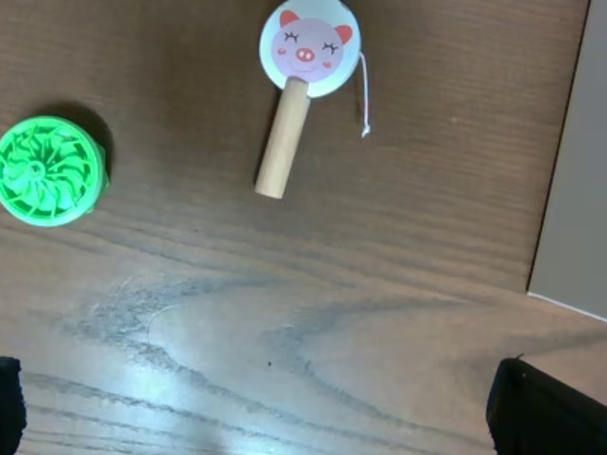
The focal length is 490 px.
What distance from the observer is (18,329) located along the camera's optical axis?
9.54 inches

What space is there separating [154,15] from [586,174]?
0.23m

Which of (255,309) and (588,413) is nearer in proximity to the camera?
(588,413)

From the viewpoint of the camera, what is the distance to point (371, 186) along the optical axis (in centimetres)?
26.8

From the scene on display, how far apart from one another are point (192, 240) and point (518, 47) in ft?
0.67

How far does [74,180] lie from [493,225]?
0.22 meters

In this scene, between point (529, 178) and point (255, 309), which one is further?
point (529, 178)

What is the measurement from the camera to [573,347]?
0.975 feet

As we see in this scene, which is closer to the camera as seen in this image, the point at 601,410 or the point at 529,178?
the point at 601,410

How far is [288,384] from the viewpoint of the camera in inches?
10.63

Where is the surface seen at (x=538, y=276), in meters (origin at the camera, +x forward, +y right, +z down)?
(0.280, 0.126, 0.026)

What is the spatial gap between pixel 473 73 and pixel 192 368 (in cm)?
22.0

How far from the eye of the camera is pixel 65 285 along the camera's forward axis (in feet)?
0.80

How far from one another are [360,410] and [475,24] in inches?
8.64

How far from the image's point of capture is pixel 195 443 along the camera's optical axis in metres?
0.26

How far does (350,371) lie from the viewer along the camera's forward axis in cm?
27.5

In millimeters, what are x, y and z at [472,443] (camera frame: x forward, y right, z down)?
(292, 94, 122)

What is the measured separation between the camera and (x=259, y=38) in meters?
0.25

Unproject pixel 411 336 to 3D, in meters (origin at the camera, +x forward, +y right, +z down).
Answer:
(0.280, 0.059, 0.060)

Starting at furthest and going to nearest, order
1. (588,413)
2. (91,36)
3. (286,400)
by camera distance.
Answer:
(286,400) > (91,36) > (588,413)

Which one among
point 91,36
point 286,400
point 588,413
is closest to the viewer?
point 588,413

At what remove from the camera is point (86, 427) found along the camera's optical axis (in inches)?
9.96
